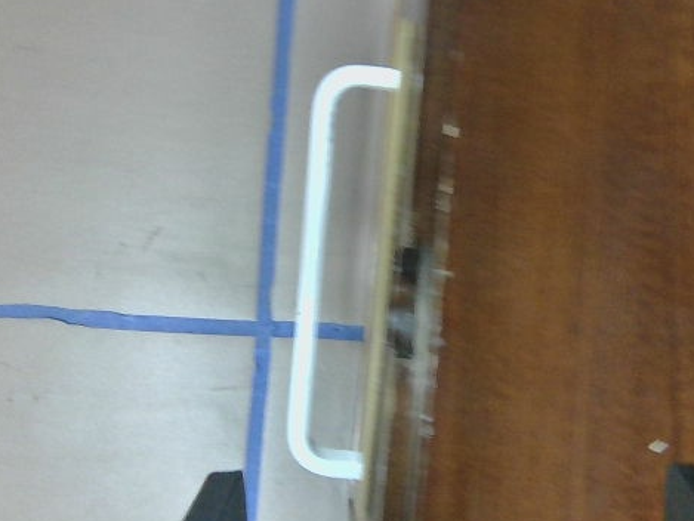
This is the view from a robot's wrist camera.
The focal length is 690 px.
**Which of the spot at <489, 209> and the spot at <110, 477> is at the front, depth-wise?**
The spot at <489, 209>

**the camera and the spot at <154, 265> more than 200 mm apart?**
Yes

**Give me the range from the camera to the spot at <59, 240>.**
424 mm

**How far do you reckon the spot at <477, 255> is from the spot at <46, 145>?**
300 mm

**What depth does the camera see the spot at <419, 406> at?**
232 mm

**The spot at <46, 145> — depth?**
416 mm

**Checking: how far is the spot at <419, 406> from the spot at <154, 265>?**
247 mm

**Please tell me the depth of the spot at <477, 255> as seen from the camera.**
223 mm

